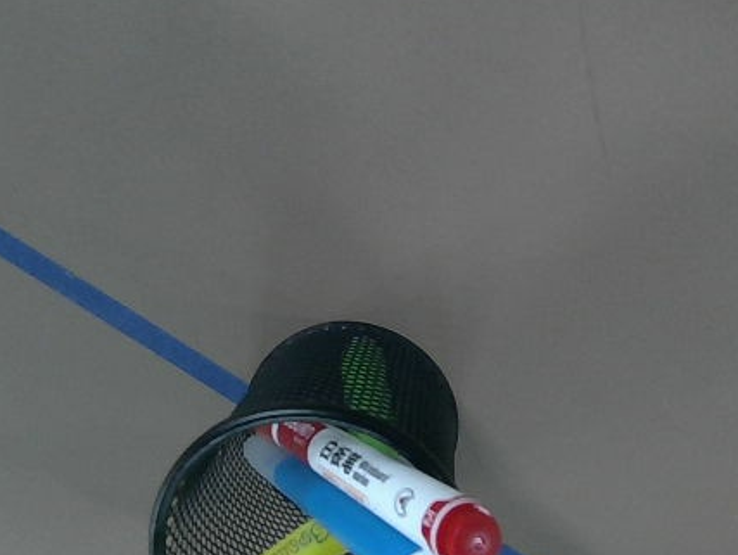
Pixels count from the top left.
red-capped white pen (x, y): (377, 486)
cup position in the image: (223, 479)
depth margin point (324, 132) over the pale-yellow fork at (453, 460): Not in frame.
